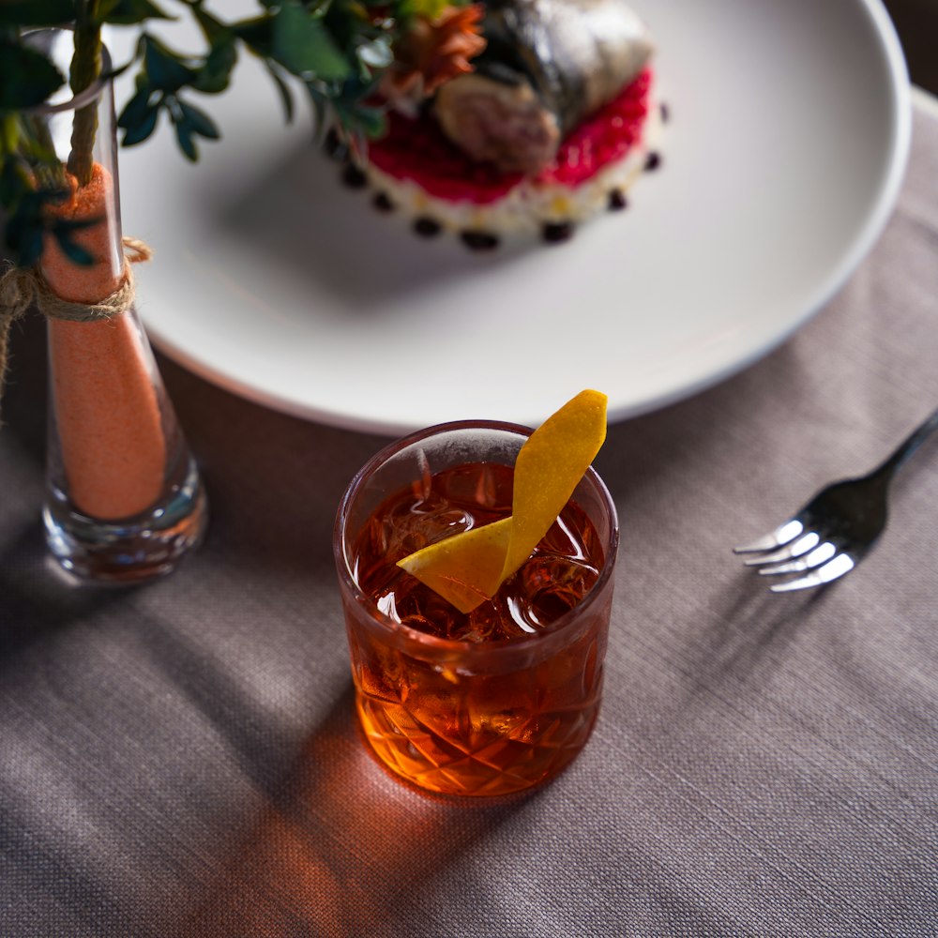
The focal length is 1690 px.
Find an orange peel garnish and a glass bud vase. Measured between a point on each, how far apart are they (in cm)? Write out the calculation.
Orange peel garnish: pixel (531, 508), depth ~ 48.0 cm
Glass bud vase: pixel (106, 370), depth ~ 53.2 cm
Gap in the image plane ~ 13.8 cm
Depth gap = 53.2 - 48.0 = 5.2 cm
Distance = sqrt(gap in the image plane**2 + depth gap**2) = sqrt(13.8**2 + 5.2**2) = 14.7 cm
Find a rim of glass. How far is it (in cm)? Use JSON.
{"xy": [461, 642], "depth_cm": 47.1}
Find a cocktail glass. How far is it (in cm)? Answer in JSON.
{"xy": [482, 669], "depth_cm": 48.0}
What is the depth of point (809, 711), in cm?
55.7
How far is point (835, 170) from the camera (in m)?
0.70
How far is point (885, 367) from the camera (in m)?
0.65
